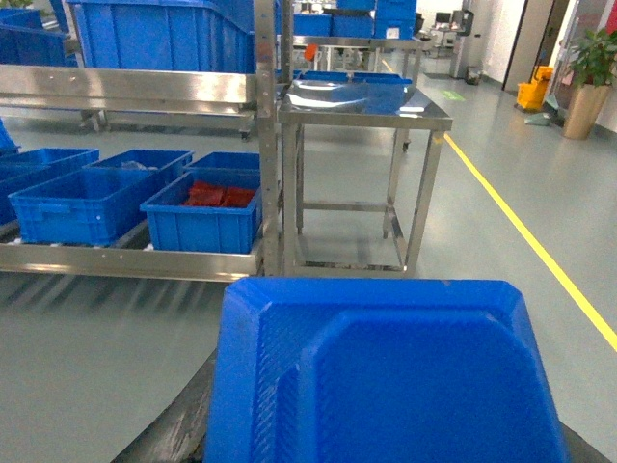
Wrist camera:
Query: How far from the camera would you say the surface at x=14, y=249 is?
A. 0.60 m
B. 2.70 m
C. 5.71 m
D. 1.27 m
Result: D
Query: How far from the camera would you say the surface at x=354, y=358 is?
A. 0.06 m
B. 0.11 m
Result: A
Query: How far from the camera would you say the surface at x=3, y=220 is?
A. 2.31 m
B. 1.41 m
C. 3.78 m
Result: B
